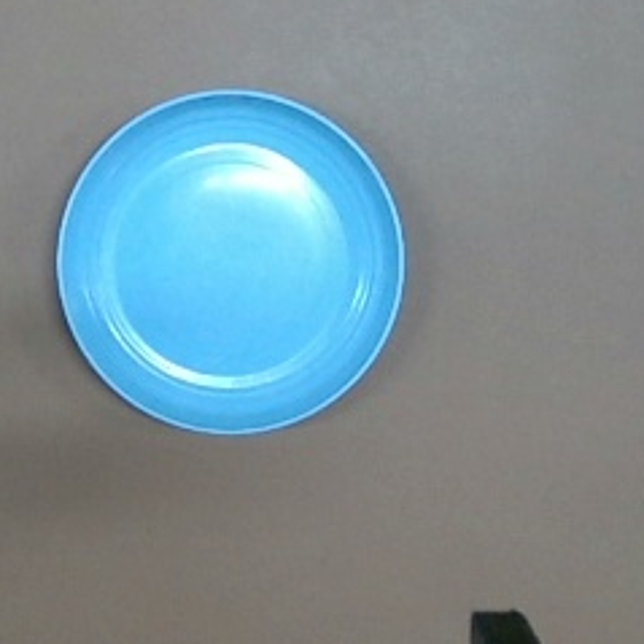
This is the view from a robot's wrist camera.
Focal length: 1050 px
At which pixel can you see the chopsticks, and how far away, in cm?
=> I don't see the chopsticks anywhere in the frame.
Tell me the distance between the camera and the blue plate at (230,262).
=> roughly 60.9 cm
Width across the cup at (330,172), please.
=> I can't see the cup here.
